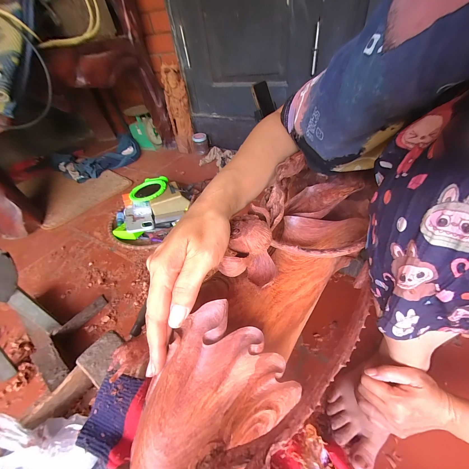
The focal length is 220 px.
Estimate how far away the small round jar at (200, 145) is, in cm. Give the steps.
Endpoints: (200, 132), (200, 155)
Physical span ≈ 11.8 cm
Span in the image = 155 − 132 = 23 px
Depth = focal length × physical span ÷ span in the image = 220 × 11.8 ÷ 23 = 112.9 cm
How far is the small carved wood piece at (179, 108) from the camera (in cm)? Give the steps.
Endpoints: (169, 65), (188, 153)
Physical span ≈ 45.0 cm
Span in the image = √((188 − 169)² + (153 − 65)²) = 90 px
Depth = focal length × physical span ÷ span in the image = 220 × 45.0 ÷ 90 = 110.0 cm
